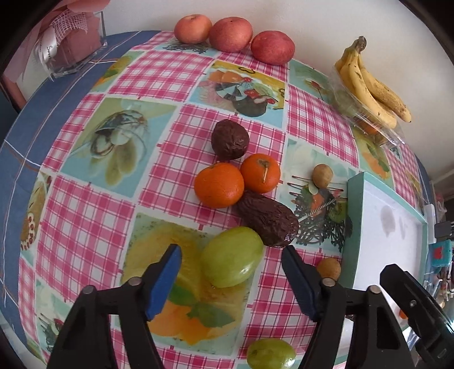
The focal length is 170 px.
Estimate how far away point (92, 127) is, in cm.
14.7
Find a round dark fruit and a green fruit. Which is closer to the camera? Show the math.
Round dark fruit: at (230, 140), depth ≈ 14.0 cm
Green fruit: at (231, 262), depth ≈ 11.0 cm
Compare the depths: 11.0 < 14.0
Closer: green fruit
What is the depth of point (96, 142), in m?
0.144
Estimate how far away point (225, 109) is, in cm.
17.9
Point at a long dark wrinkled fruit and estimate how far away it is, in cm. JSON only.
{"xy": [268, 220], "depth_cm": 12.7}
